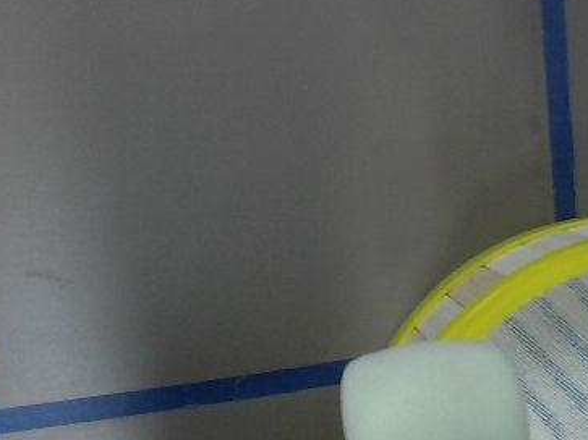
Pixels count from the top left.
lens-to-point (183,25) distance: 29.7 centimetres
estimated depth of point (587,321): 27.5 centimetres
point (13,63) camera range: 29.8 centimetres
estimated 3D distance, point (153,109) to point (133,385): 10.9 centimetres
camera depth of point (216,418): 30.6 centimetres
3D distance between point (183,25) and point (13,63): 6.5 centimetres
point (41,125) distance from viewpoint: 29.9 centimetres
point (133,385) depth (from camera): 30.5 centimetres
